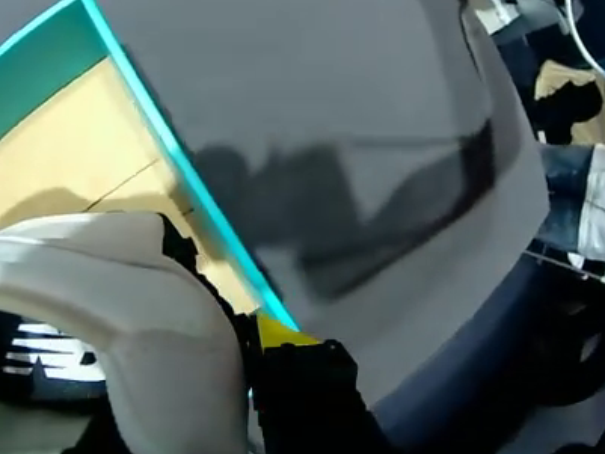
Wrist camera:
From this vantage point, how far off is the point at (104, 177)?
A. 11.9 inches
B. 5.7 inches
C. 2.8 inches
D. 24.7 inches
A
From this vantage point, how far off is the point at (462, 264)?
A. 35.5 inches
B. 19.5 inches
B
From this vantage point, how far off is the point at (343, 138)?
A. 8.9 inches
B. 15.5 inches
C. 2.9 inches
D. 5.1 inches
B
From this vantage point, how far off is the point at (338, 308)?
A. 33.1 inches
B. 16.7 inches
B
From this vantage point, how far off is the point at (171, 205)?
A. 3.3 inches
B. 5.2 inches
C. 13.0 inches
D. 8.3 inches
C
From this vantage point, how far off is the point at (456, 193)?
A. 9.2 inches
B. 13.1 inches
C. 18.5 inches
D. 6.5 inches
C
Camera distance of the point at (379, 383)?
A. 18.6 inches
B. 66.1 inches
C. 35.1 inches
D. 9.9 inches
A
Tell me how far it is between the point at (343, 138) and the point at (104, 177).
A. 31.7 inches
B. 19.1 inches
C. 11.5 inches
C
